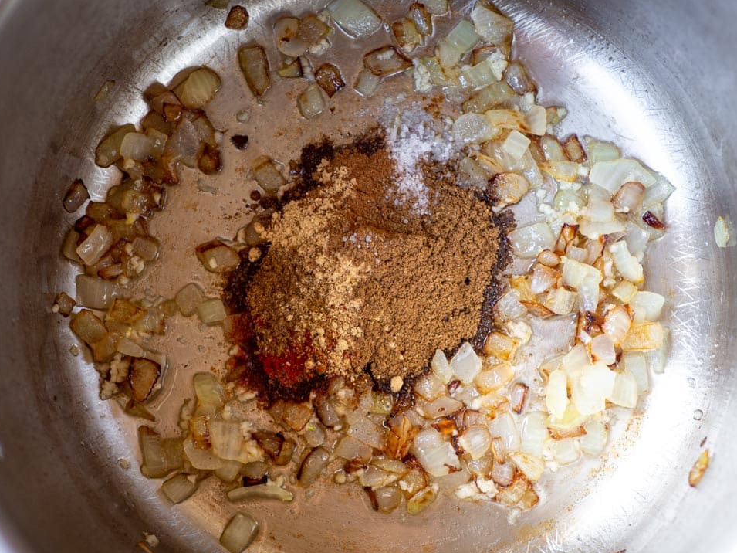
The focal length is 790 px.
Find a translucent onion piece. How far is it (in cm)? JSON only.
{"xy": [260, 492], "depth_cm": 21.3}
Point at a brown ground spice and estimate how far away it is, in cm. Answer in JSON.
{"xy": [370, 272], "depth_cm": 20.0}
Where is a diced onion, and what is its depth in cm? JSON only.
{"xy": [620, 174], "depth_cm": 21.6}
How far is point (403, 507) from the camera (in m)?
0.22
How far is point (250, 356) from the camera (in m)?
0.21
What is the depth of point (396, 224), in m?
0.21
